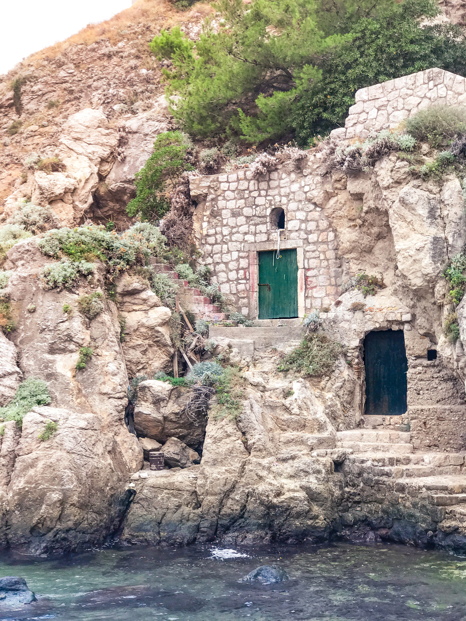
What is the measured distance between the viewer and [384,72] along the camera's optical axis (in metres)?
17.4

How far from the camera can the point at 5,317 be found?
527 inches

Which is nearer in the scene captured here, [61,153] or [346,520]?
[346,520]

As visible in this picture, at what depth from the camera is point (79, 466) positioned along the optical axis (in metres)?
11.7

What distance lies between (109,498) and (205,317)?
5.76m

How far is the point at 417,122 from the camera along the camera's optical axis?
46.5ft

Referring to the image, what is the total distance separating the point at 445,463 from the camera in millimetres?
12469

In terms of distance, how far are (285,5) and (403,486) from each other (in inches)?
540

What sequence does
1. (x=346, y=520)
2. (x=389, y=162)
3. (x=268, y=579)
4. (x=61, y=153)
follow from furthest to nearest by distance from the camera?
(x=61, y=153) > (x=389, y=162) > (x=346, y=520) > (x=268, y=579)

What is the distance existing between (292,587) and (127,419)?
18.8 ft

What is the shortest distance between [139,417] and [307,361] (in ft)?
12.8

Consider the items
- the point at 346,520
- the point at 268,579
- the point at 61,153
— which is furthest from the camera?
the point at 61,153

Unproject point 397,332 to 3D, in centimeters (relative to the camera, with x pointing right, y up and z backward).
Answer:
(384, -52, -1504)

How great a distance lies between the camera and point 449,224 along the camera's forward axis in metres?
13.2

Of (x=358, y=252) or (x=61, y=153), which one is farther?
(x=61, y=153)

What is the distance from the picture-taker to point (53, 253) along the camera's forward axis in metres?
13.9

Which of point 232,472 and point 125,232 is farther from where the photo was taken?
point 125,232

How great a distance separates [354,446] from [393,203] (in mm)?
5346

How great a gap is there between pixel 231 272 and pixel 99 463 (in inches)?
275

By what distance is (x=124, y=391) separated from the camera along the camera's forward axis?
44.0 ft

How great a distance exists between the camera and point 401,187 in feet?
46.8

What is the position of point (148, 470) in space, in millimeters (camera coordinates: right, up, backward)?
(-1708, -3216, -12992)

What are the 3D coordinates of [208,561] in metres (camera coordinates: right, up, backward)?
(-0.40, -4.09, -10.52)
